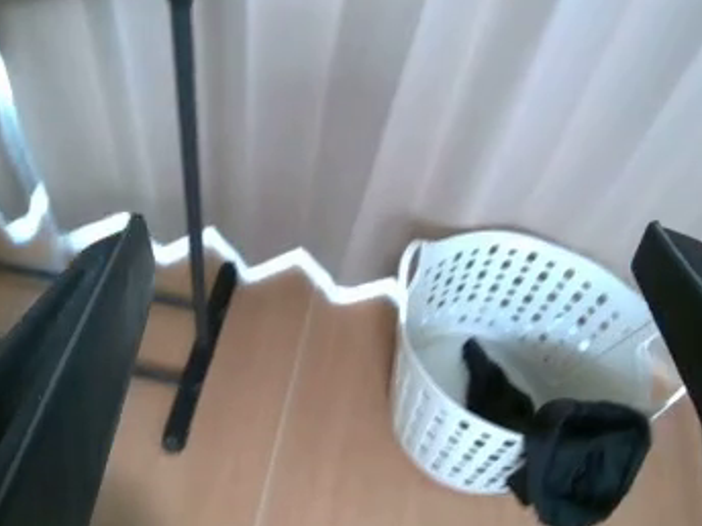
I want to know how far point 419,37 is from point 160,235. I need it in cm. 72
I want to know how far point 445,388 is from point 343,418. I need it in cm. 22
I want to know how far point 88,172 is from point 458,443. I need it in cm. 85
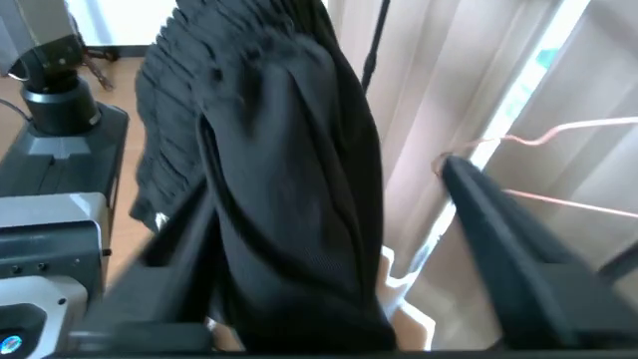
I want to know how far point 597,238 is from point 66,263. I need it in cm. 87
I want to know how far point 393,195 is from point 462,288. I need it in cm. 43
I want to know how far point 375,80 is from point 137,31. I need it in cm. 211
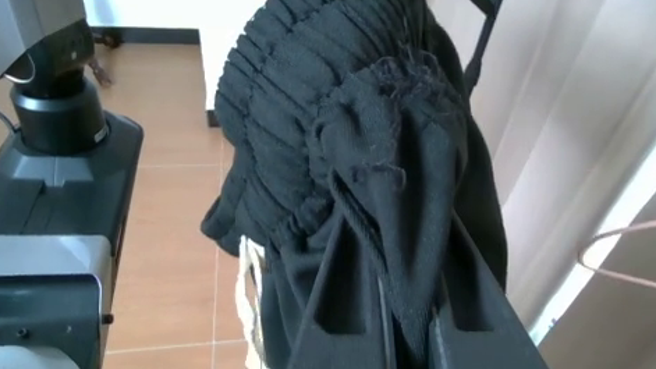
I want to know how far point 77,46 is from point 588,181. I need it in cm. 91
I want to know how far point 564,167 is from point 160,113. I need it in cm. 185
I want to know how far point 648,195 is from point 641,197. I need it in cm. 2
